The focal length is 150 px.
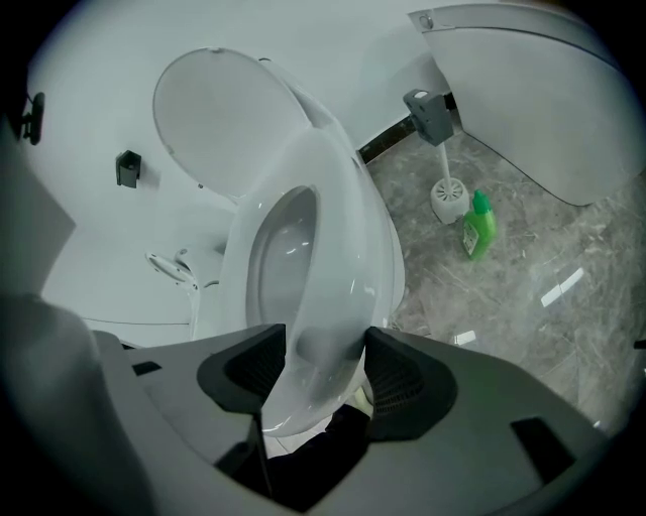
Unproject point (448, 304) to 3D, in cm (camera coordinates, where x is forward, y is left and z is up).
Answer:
(33.5, -33.9, -14.0)

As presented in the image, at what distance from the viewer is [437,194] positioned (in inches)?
14.37

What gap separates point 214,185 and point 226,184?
0.040 m

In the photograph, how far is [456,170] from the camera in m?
0.402

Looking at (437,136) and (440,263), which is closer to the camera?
(437,136)

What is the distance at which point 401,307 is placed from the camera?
422 millimetres

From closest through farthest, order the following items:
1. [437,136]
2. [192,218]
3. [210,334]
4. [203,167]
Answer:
[437,136] < [203,167] < [210,334] < [192,218]

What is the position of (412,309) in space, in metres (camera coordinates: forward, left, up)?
(0.398, -0.261, -0.167)

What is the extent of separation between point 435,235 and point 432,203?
10.2 centimetres

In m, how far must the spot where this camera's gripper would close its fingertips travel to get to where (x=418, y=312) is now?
0.412

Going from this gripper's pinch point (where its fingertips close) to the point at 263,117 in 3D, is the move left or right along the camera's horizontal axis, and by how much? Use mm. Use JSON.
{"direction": "left", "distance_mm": 125}

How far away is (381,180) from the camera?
62.3 cm

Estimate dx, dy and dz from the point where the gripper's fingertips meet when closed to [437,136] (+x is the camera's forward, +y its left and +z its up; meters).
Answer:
(0.087, -0.209, 0.261)

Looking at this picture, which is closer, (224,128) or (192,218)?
(224,128)

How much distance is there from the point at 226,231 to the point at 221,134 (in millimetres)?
875

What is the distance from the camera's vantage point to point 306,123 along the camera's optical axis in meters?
0.261

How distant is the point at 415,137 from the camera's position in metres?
0.551

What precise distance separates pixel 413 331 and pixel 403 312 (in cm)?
6.1

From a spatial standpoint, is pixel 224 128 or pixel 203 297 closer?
pixel 224 128

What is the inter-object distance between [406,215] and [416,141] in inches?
15.69

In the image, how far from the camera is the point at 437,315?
34.6 cm

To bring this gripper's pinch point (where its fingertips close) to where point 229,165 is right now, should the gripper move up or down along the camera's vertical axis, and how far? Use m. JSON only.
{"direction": "up", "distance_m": 0.287}

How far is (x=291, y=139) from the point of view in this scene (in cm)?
29.3

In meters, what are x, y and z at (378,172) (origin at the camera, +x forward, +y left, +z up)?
(0.648, -0.255, 0.379)

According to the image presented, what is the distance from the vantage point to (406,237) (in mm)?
479

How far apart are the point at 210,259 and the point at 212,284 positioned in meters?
0.180

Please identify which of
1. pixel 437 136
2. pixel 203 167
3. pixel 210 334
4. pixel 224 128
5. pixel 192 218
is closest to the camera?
pixel 437 136
